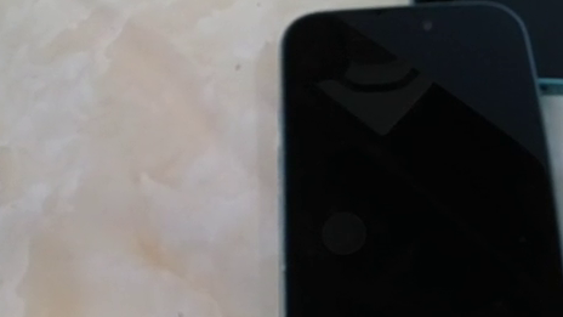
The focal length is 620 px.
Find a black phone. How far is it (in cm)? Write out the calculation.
Location: (418, 270)
Opposite edges: (283, 262), (562, 262)
Size in the image = 562 − 283 = 279 px
Real size ≈ 6.9 cm
Distance from the camera = focal length × real size / size in the image = 620 × 6.9 / 279 = 15.3 cm
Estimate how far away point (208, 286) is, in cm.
16.9
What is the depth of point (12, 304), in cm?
18.0
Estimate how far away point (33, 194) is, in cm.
19.3
